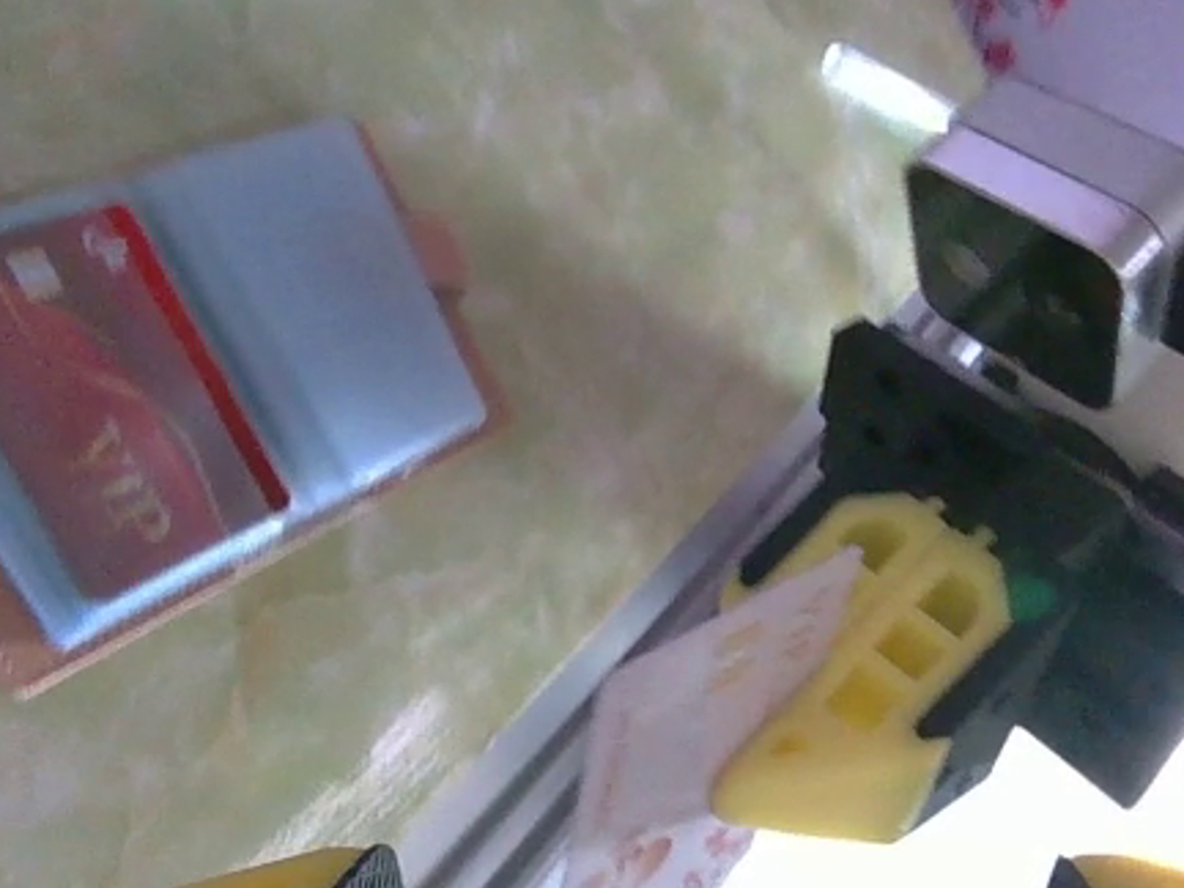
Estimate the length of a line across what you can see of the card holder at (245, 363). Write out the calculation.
Actual span: about 10.1 cm
Edge pixels: (47, 196), (250, 566)
Span in the image = sqrt((250 - 47)^2 + (566 - 196)^2) = 422 px
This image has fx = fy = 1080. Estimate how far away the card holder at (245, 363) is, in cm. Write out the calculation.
Distance = focal length * actual span / span in the image = 1080 * 10.1 / 422 = 25.8 cm
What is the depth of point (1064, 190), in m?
0.156
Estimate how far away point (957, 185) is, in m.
0.163
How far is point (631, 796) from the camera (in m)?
0.162
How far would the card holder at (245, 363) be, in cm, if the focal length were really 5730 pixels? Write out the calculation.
Distance = focal length * actual span / span in the image = 5730 * 10.1 / 422 = 137.1 cm
